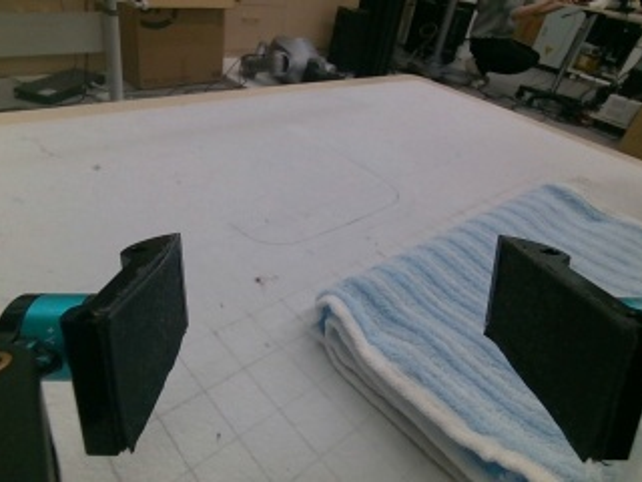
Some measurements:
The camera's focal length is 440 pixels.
- For the towel at [452, 298] and point [305, 79], which is farther from the camera?
- point [305, 79]
- Compare point [416, 181] with point [332, 35]: which one is closer to the camera?
- point [416, 181]
- How far into the scene is point [195, 442], counting from the camera? A rough figure will do.
- approx. 153 mm
- Work out how far point [594, 69] is from the camera's viewpoint. A rough figure will do.
- approx. 3404 mm
- Depth estimate for point [444, 438], please. A rough figure will do.
- approx. 168 mm
